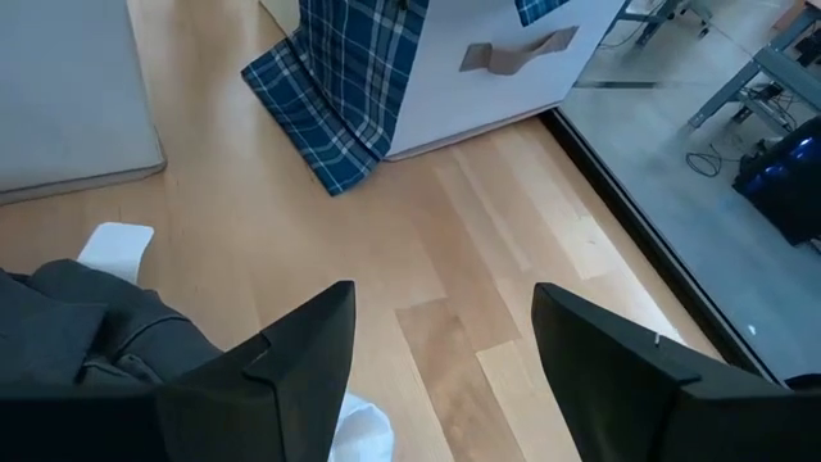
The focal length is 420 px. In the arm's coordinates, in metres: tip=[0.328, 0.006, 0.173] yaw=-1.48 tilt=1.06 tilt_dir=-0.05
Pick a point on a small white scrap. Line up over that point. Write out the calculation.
Small white scrap: pixel (116, 244)
Where the gripper would land: (352, 447)
Error right in the picture ≈ -0.168 m
Error up in the picture ≈ 0.108 m
Picture right, in the arm's axes = (cos(yaw), sin(yaw)) = (cos(-1.48), sin(-1.48)) = (0.091, -0.996)
Picture up, in the arm's axes = (-sin(yaw), cos(yaw)) = (0.996, 0.091)
Move = error right · picture right + error up · picture up = -0.168 · (0.091, -0.996) + 0.108 · (0.996, 0.091) = (0.092, 0.177) m
Goal = tip + move = (0.328, 0.006) + (0.092, 0.177) = (0.420, 0.183) m
Distance to move = √(0.092² + 0.177²) = 0.199 m
Lined up to begin with (within 0.02 m)? 0.199 ≥ 0.02, so no
